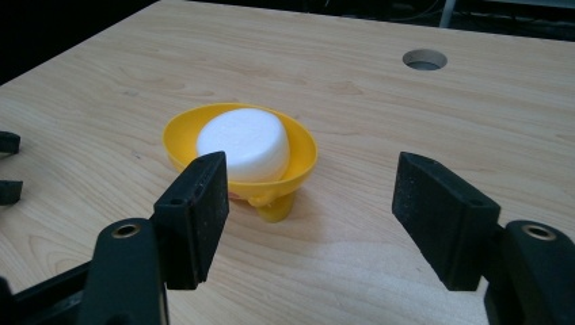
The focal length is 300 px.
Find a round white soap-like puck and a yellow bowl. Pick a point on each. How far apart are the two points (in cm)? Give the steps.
Round white soap-like puck: at (244, 132), depth: about 20.8 cm
Yellow bowl: at (270, 195), depth: about 19.4 cm
Offset across the image: about 4.7 cm
Depth offset = 20.8 - 19.4 = 1.4 cm
Straight-line distance = sqrt(offset across the image^2 + depth offset^2) = sqrt(4.7^2 + 1.4^2) = 4.9 cm
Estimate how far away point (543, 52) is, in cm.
33.3
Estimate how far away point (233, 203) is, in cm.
24.5
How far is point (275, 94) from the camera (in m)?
0.343
